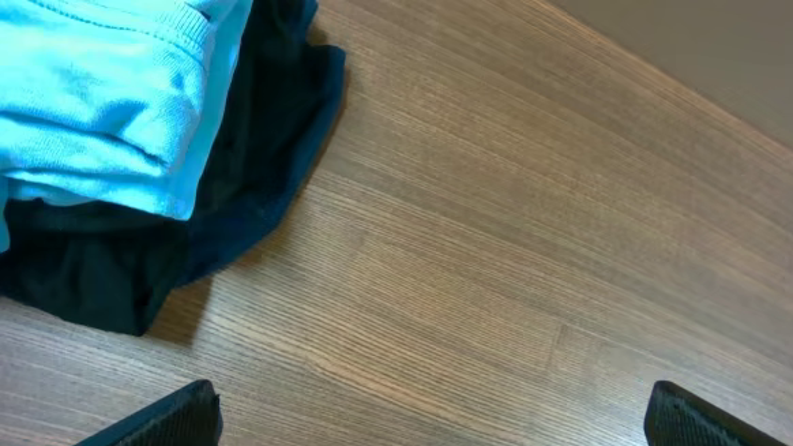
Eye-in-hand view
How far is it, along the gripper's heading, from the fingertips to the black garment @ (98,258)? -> 111 mm
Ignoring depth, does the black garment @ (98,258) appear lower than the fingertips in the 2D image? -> No
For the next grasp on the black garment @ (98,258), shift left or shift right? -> Left
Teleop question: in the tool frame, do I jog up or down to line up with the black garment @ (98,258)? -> Down
